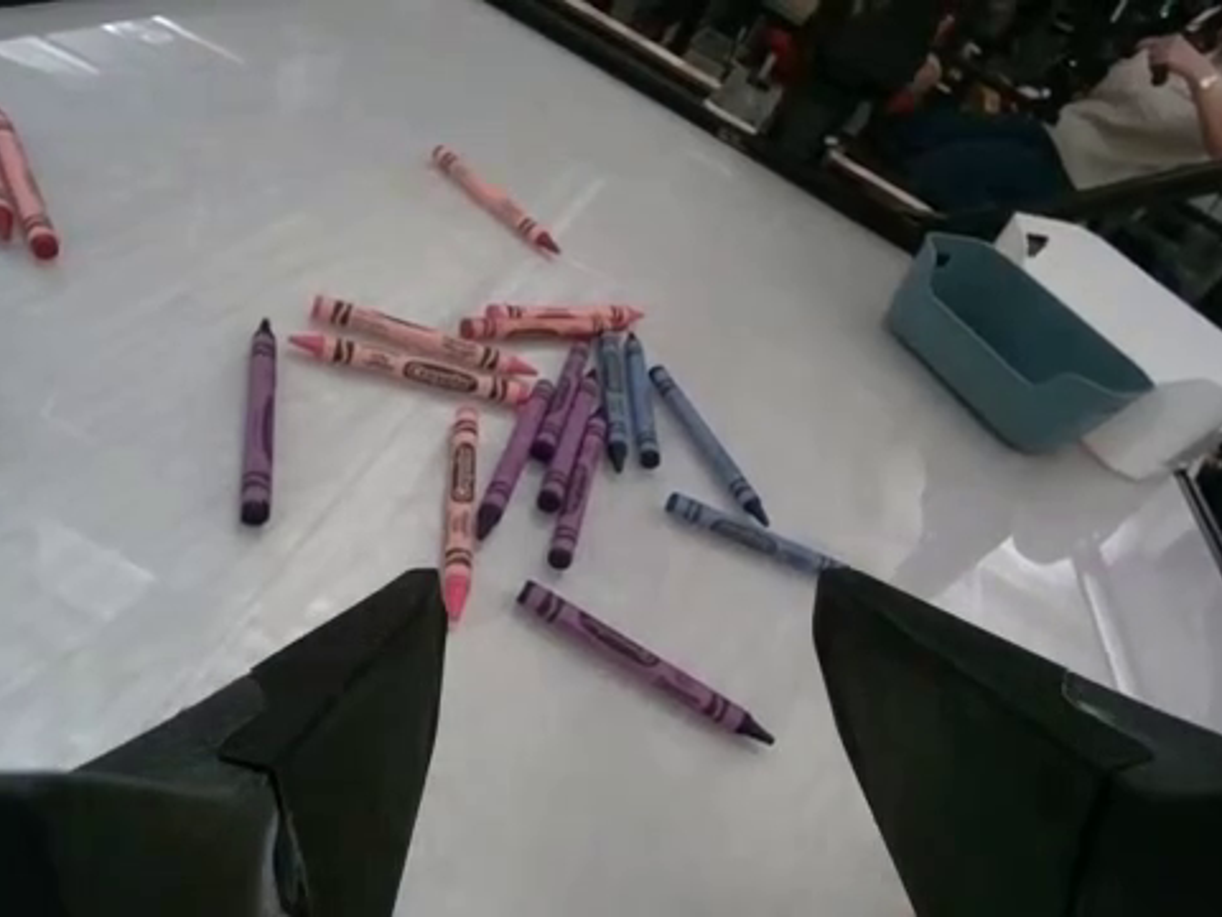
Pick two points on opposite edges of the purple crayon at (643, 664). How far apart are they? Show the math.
Actual span: about 8.5 cm
Edges: (523, 591), (771, 743)
Span in the image = sqrt((771 - 523)^2 + (743 - 591)^2) = 291 px
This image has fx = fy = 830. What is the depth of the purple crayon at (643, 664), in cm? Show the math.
Distance = focal length * actual span / span in the image = 830 * 8.5 / 291 = 24.2 cm
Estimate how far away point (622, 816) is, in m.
0.207
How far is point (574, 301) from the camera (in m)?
0.380
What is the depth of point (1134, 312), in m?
0.533
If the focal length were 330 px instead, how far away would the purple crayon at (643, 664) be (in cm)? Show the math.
Distance = focal length * actual span / span in the image = 330 * 8.5 / 291 = 9.6 cm
